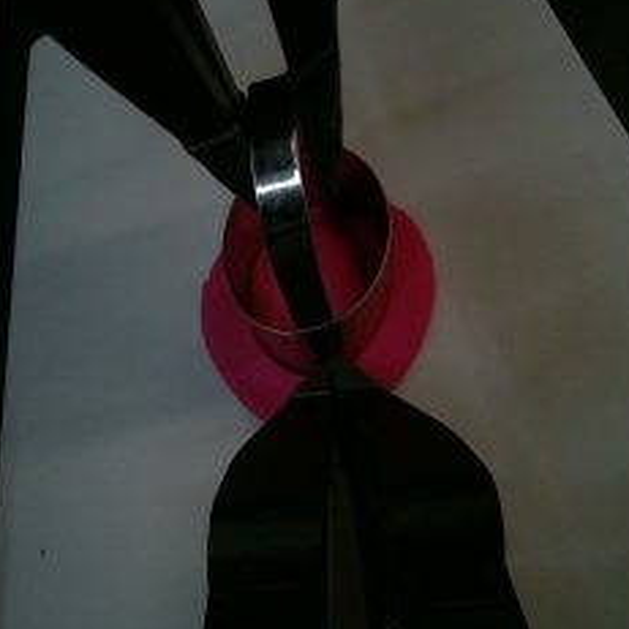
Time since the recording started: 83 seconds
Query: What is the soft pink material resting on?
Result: On the pale board
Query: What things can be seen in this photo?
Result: A round metal cutter with a strap handle, a flattened pink piece of dough-like material, a pale board, and dark gripper fingers are in view.
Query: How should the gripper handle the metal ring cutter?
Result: Hold it firmly by its strap handle and keep it level while pressing straight down or lifting it.
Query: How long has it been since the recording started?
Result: It has been 83 seconds since the recording started.
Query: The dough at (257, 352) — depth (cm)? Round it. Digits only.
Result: 15
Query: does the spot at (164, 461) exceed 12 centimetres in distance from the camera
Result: yes
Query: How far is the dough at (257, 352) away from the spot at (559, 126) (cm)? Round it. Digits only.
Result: 14
